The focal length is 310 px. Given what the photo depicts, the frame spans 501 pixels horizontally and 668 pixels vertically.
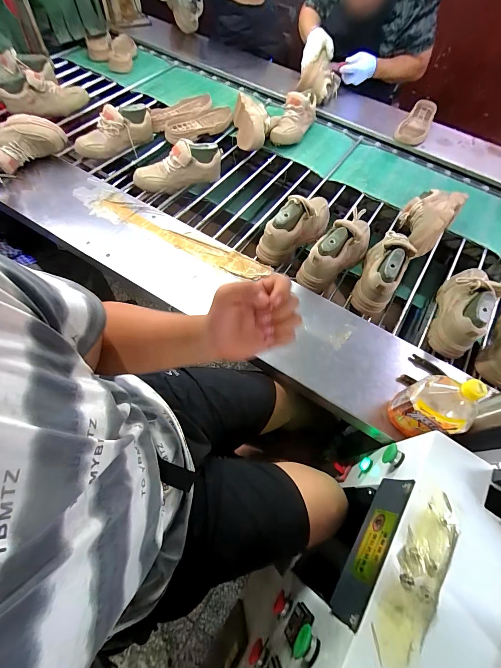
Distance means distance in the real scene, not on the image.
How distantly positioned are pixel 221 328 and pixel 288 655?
1.819 feet

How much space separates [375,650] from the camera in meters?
0.37

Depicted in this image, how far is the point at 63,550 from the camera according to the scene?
0.761ft

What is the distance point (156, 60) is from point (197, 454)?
196.6 centimetres

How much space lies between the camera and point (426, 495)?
0.45 meters

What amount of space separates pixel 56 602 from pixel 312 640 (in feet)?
1.28

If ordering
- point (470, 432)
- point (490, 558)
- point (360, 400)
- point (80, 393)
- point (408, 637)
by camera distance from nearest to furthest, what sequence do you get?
point (80, 393) → point (408, 637) → point (490, 558) → point (470, 432) → point (360, 400)

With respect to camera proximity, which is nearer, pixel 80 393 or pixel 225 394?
pixel 80 393

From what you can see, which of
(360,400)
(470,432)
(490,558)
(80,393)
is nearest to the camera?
(80,393)

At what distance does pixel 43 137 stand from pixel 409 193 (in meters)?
1.30

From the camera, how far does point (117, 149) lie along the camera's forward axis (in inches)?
42.69

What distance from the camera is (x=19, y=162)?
953 mm

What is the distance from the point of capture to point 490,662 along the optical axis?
1.214 feet

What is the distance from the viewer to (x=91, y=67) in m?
1.51

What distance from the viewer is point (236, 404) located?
0.64m

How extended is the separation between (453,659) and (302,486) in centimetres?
28.8

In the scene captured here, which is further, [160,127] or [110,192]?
[160,127]

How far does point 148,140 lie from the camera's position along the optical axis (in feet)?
3.85

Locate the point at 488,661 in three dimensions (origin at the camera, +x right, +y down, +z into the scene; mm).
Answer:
(289, 397, 371)

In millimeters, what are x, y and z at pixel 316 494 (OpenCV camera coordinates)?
(129, 313, 595)

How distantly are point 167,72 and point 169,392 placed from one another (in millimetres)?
1765

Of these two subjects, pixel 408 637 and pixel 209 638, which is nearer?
pixel 408 637

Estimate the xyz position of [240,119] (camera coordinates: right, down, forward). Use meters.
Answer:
(-0.038, -0.849, 1.212)
